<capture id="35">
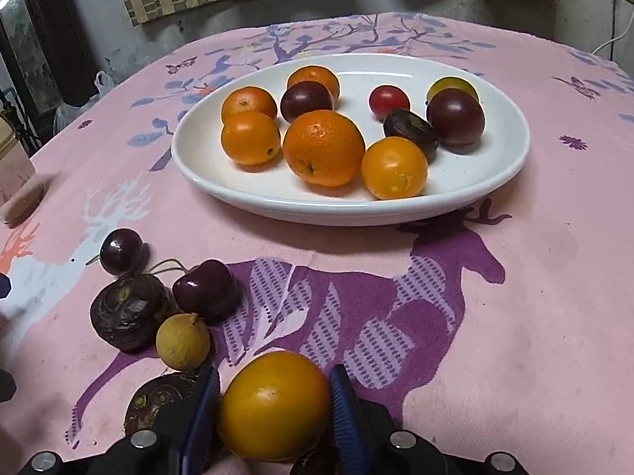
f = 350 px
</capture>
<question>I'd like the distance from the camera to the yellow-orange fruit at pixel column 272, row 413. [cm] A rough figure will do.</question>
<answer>I'd estimate 10 centimeters.</answer>
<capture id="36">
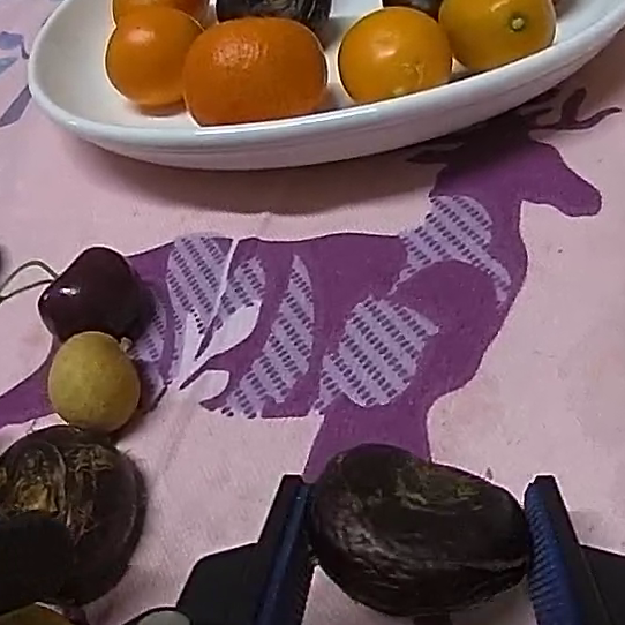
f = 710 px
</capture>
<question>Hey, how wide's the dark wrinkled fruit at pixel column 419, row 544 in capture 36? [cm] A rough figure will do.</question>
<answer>4 centimeters, roughly.</answer>
